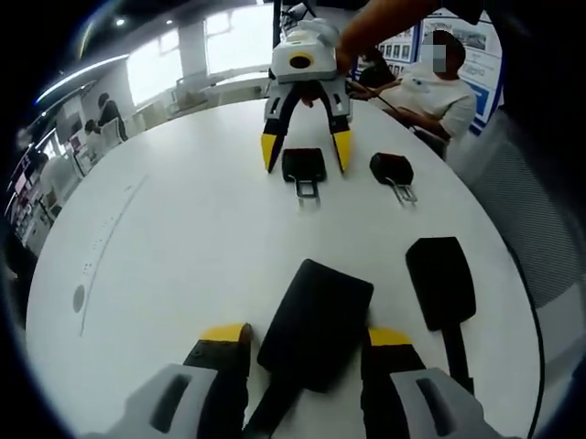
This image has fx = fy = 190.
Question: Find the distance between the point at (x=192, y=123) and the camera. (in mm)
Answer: 445 mm

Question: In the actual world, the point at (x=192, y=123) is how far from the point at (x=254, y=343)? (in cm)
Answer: 60.3 cm

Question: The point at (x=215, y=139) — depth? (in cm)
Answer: 33.4 cm

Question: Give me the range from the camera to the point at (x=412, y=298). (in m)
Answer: 0.136 m

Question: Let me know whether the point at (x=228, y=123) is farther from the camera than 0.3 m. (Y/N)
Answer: Y

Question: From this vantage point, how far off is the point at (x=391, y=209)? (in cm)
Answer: 20.1 cm

